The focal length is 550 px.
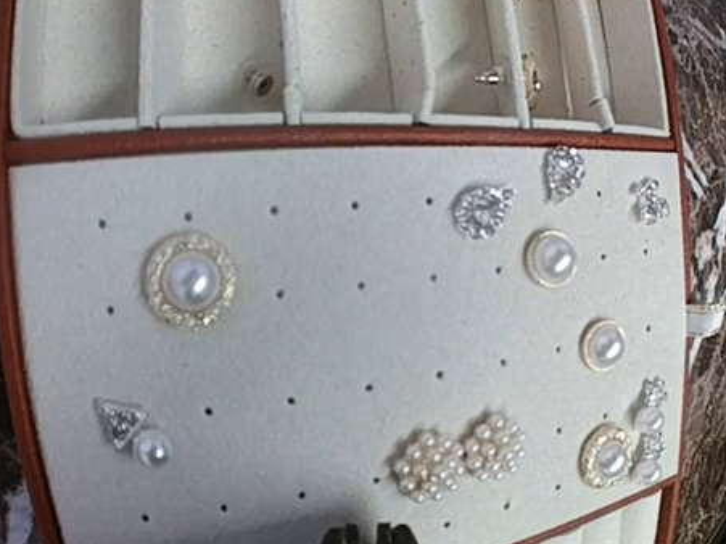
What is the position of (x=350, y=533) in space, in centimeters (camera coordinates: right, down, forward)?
(-0.2, 4.5, 8.8)

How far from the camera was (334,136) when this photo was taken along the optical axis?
95 millimetres

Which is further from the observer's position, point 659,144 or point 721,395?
point 721,395

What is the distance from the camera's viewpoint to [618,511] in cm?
12.4

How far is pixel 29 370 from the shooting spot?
0.08m

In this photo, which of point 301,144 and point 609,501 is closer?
point 301,144

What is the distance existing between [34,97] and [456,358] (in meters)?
0.09

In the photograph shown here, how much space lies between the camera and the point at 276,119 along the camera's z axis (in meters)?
0.09

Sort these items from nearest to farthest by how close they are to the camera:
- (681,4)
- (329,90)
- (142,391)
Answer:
(142,391)
(329,90)
(681,4)

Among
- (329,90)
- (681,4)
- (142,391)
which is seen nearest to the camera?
(142,391)

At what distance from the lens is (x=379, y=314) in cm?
9.8

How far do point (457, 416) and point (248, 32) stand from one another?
89 mm

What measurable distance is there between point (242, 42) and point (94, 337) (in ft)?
0.22

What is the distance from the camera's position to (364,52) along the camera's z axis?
11.6 cm

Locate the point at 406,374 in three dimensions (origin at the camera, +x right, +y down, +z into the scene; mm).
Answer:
(8, 19, 101)

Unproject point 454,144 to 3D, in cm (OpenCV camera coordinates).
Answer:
(1.8, -2.5, 10.4)

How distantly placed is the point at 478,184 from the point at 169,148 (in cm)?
5.7

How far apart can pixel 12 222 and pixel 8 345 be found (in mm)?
20

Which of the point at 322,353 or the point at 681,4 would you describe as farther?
the point at 681,4

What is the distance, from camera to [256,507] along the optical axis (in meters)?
0.09

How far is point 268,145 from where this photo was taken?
92 mm

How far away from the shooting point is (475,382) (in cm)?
10.6

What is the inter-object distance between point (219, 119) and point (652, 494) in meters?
0.14
